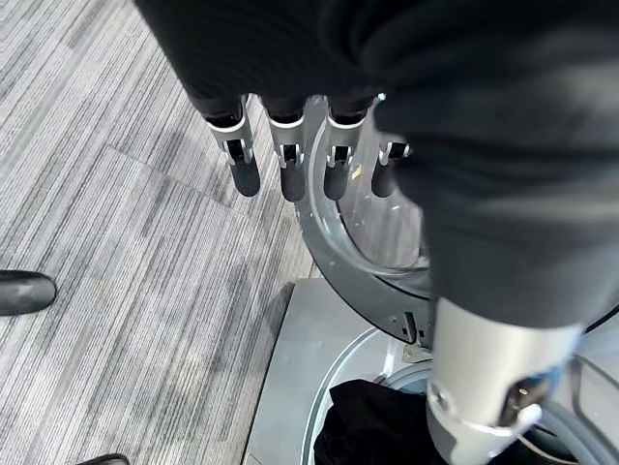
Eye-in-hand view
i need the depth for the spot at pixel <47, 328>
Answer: The spot at pixel <47, 328> sits about 46.4 centimetres away.
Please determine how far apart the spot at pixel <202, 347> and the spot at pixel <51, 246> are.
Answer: approx 30.8 centimetres
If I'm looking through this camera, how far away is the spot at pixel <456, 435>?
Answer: The depth is 12.1 centimetres.
